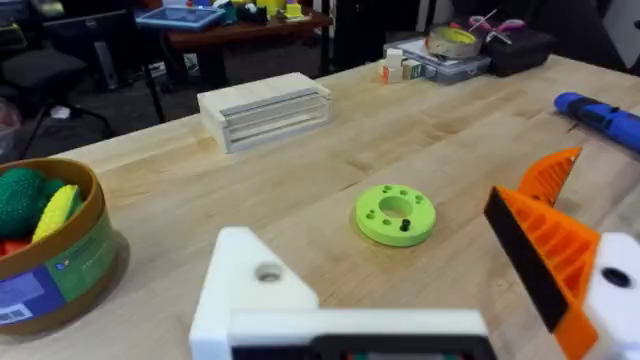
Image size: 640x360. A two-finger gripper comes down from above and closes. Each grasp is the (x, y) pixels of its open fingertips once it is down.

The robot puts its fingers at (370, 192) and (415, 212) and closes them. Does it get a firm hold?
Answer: No

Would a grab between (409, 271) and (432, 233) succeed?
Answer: No

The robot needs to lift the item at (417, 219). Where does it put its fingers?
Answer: [[398, 211], [398, 257]]

